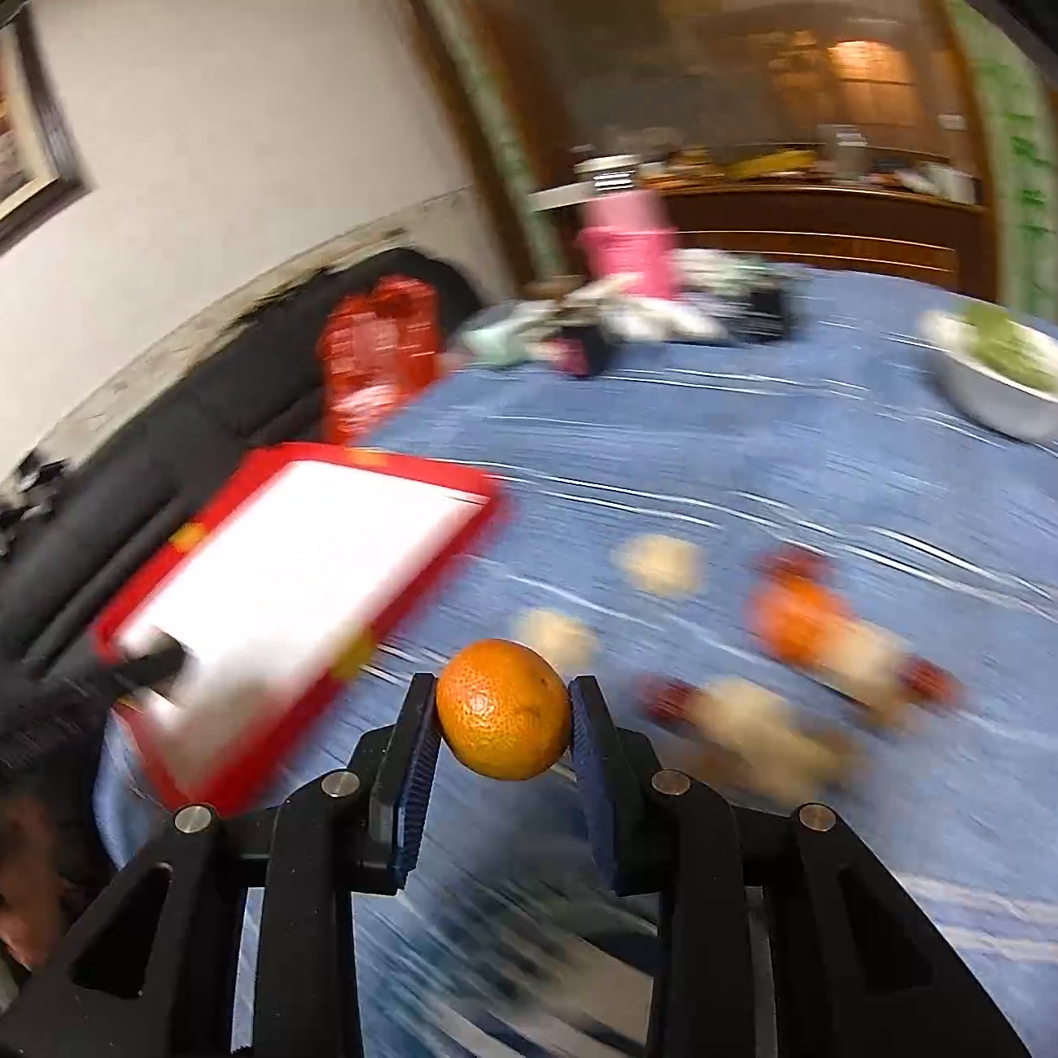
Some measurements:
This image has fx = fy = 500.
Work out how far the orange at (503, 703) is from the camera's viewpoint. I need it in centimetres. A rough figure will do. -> 10 centimetres
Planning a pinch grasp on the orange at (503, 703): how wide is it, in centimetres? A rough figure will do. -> 3 centimetres
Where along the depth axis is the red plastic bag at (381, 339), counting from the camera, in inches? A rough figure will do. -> 35 inches
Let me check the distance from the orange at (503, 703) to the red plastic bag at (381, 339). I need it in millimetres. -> 950 millimetres
